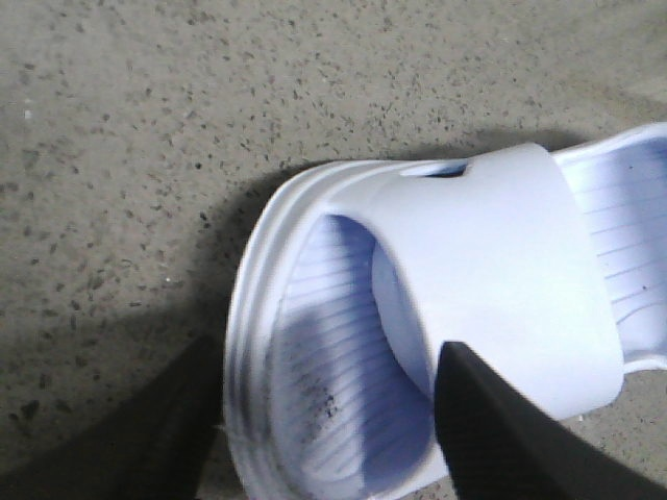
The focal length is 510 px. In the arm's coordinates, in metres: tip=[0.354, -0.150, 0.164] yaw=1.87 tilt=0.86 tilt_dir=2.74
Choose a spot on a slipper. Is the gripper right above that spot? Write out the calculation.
Slipper: pixel (522, 252)
Spot straight below the gripper: (287, 373)
Offset right in the image ~ 0.064 m
Offset up in the image ~ 0.038 m
Image right, in the arm's axes = (cos(yaw), sin(yaw)) = (cos(1.87), sin(1.87)) = (-0.295, 0.956)
Image up, in the arm's axes = (-sin(yaw), cos(yaw)) = (-0.956, -0.295)
Move = offset right * image right + offset up * image up = 0.064 * (-0.295, 0.956) + 0.038 * (-0.956, -0.295) = (-0.055, 0.050) m
Target = tip + move = (0.354, -0.150) + (-0.055, 0.050) = (0.299, -0.100) m
Length of the move = sqrt((-0.055)**2 + 0.050**2) = 0.074 m
Lined up (within 0.02 m)? 0.074 >= 0.02, so no
